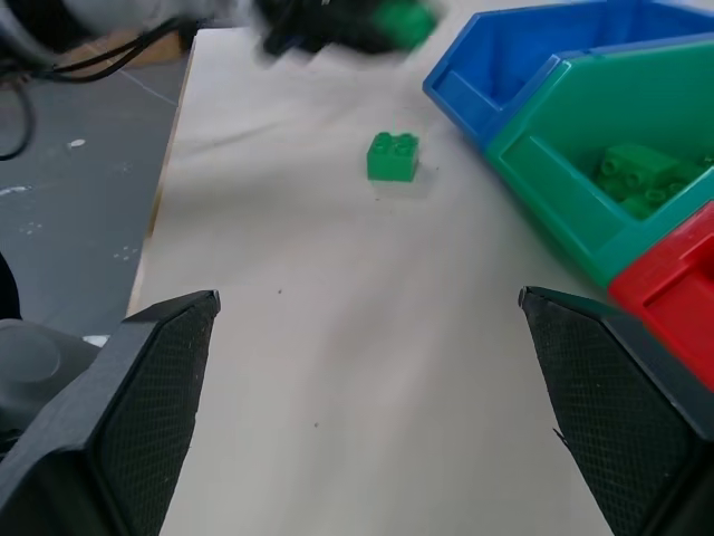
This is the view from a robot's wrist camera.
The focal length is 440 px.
Operator: Out of pixel (650, 324) and pixel (576, 189), which is closer in?
(A) pixel (576, 189)
(B) pixel (650, 324)
Robot: B
Operator: Say the depth of pixel (346, 37).
(A) 29.8 centimetres
(B) 15.9 centimetres
(C) 55.8 centimetres
Robot: A
Operator: Depth estimate for pixel (134, 395), please.
(A) 6.3 centimetres
(B) 2.9 centimetres
(C) 1.3 centimetres
Robot: A
